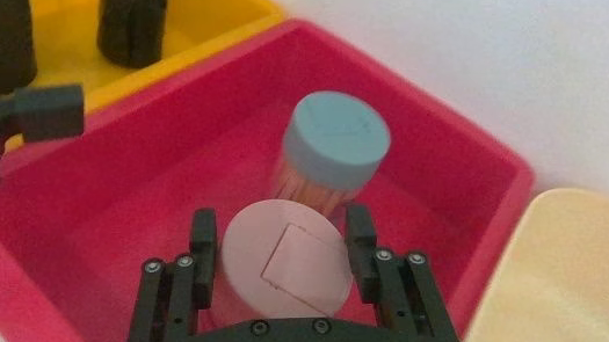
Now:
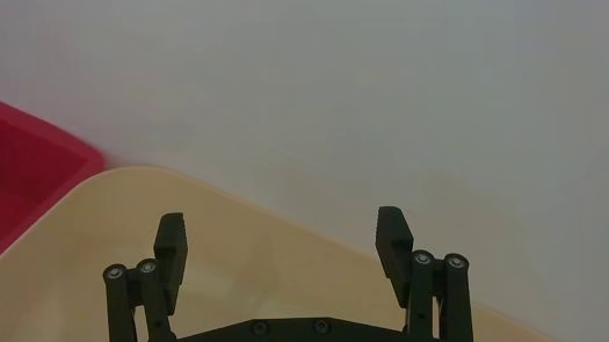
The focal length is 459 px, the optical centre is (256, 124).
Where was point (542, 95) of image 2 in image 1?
out of view
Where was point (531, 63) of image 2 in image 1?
out of view
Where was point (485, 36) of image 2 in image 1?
out of view
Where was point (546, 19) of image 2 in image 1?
out of view
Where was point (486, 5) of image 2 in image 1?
out of view
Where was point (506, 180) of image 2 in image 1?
out of view
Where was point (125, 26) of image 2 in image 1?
out of view
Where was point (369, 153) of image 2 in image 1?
out of view
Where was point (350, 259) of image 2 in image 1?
out of view
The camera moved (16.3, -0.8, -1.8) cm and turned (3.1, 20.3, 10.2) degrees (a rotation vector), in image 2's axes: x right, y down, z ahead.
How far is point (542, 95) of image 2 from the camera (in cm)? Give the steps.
In image 1: out of view, so can't triangulate
Depth ≈ 18.5 cm
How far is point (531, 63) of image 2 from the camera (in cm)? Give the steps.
In image 1: out of view, so can't triangulate
Depth ≈ 18.1 cm
